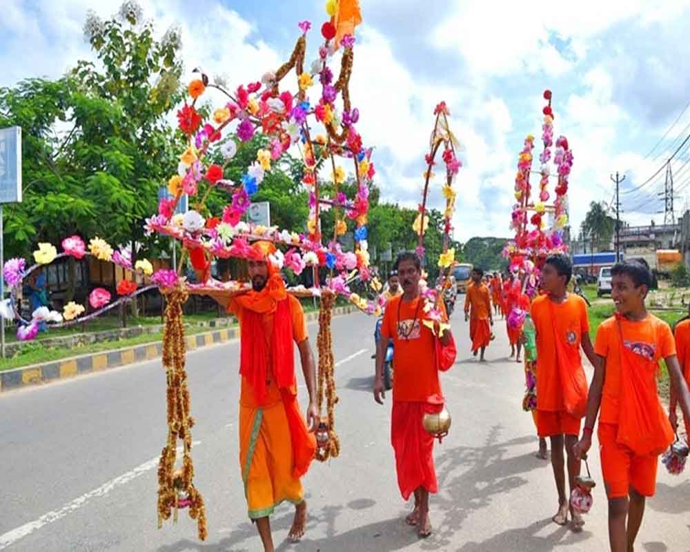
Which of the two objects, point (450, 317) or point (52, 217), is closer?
point (52, 217)

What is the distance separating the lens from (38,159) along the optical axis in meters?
15.2

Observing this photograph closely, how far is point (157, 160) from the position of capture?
17.0m

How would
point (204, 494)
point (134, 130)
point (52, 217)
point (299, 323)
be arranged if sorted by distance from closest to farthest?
1. point (299, 323)
2. point (204, 494)
3. point (52, 217)
4. point (134, 130)

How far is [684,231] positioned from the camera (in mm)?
52000

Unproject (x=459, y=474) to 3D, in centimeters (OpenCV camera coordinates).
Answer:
(94, 163, 522)

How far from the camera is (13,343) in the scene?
12.7 metres

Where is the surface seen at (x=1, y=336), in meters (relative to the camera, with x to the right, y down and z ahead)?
(-6.20, 1.09, 11.52)

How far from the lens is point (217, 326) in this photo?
19.4 meters

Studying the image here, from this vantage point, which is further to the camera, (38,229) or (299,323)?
(38,229)

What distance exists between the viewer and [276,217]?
2455 centimetres

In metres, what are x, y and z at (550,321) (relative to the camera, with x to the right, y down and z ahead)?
(1.39, 0.31, 4.31)

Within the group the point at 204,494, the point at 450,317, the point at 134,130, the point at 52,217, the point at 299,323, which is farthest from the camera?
the point at 450,317

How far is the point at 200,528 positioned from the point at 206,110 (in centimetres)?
1476

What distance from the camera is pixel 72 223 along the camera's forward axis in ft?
50.2

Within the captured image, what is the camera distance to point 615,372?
330 cm

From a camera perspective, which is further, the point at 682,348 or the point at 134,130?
the point at 134,130

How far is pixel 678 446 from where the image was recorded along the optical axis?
13.4 ft

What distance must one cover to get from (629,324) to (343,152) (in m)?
2.66

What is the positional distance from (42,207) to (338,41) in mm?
10852

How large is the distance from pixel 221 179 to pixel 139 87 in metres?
14.4

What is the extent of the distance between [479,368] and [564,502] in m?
7.01

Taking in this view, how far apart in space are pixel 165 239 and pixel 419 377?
15.2 metres
